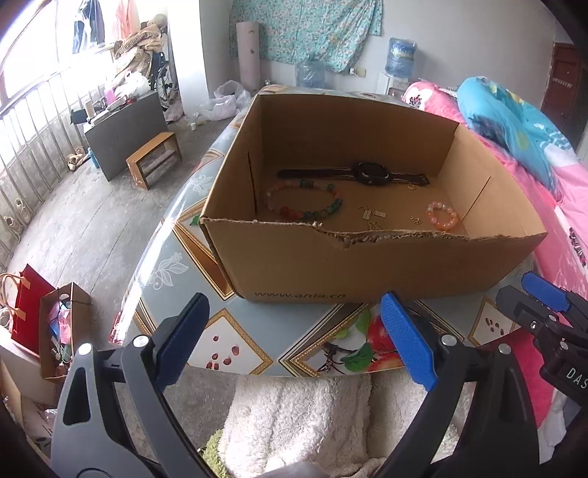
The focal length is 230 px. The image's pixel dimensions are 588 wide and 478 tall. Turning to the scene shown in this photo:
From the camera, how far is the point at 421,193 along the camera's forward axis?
0.979ft

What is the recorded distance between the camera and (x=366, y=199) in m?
0.285

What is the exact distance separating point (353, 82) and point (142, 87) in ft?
5.957

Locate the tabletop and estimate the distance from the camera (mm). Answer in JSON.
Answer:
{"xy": [235, 349], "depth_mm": 171}

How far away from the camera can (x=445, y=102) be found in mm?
564

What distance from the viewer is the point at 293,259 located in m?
0.134

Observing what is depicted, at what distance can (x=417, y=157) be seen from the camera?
0.302 metres

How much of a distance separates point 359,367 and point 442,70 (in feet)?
8.223

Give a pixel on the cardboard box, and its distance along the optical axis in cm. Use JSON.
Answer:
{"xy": [367, 264], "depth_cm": 13.8}

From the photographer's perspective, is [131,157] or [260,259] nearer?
[260,259]

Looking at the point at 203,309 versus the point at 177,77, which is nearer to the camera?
the point at 203,309

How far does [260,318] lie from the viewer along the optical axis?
191 millimetres

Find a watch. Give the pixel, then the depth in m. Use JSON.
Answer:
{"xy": [367, 172], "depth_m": 0.298}

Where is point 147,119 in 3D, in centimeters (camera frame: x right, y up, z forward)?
(-94.4, 73.0, 107.2)

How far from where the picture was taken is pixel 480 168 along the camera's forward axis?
0.701 ft

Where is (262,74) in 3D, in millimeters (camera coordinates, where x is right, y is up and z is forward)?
(-327, 1560, 1786)

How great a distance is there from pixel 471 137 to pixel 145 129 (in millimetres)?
1587

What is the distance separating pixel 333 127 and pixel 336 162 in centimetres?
5.8

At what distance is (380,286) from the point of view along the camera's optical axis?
0.168 metres

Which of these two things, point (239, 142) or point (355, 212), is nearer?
point (239, 142)
